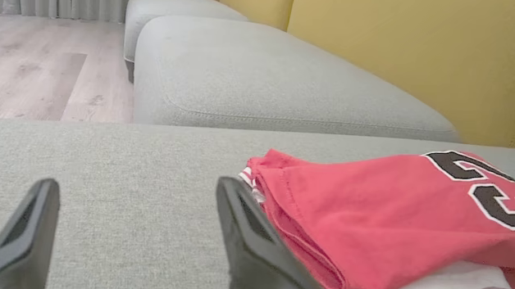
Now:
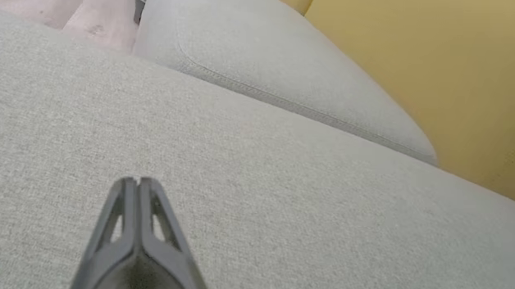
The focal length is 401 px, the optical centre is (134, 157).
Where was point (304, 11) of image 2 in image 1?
[285, 27]
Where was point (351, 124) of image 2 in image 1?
[356, 124]
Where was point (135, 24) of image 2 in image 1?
[131, 84]
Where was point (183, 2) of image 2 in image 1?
[164, 55]
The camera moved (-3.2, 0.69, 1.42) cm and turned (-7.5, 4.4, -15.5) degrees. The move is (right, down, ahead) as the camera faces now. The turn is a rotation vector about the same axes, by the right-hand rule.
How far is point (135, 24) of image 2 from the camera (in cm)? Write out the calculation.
In image 1: (131, 84)
Lens distortion: small
Without the rotation = (131, 84) rotated by (7.5, -4.4, 15.5) degrees = (127, 26)
Shift in x = 127 - 135 = -8 px, too small to triangulate
Depth ≈ 179.9 cm
